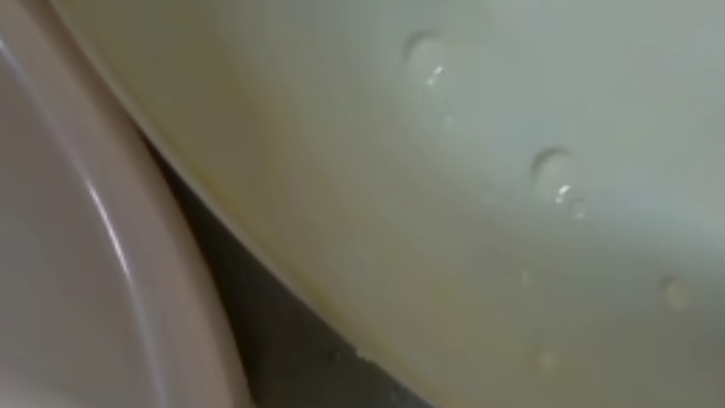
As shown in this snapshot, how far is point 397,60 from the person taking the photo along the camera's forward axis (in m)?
0.087

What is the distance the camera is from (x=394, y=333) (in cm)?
9.8

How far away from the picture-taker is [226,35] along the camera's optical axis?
0.086 m

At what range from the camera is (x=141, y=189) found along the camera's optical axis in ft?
0.301

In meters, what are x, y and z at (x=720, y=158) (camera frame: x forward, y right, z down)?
(0.093, 0.034, -0.004)

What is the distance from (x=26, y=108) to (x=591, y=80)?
5.5cm

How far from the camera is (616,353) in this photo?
10.1 cm

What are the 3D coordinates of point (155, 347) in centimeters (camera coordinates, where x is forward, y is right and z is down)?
(10.0, -2.3, 1.6)

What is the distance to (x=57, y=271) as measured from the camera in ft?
0.318

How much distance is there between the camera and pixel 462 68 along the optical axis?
87 millimetres

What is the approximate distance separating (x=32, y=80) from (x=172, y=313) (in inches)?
1.15

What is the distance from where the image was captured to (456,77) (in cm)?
8.8

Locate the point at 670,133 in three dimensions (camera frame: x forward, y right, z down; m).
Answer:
(0.092, 0.029, -0.007)

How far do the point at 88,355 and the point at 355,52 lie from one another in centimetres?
4.6

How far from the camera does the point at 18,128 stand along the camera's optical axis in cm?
8.9

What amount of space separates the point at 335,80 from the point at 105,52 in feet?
0.075

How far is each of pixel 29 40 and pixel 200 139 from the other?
19 millimetres

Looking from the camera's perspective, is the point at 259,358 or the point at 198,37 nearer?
the point at 198,37

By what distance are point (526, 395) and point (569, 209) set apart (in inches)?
0.84
